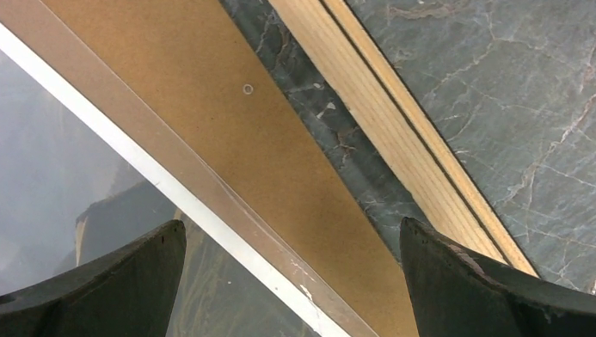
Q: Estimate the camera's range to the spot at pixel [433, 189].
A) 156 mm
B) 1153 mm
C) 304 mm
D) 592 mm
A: A
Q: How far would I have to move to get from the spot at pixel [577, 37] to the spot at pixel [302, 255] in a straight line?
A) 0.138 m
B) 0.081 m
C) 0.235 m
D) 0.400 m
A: A
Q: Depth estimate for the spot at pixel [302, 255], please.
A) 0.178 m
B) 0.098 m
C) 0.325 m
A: A
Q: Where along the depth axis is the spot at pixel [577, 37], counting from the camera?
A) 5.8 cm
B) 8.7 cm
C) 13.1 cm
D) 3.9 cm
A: C
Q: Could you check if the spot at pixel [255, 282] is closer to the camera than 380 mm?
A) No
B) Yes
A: B
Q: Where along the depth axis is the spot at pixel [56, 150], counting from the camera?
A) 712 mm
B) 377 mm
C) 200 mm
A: C
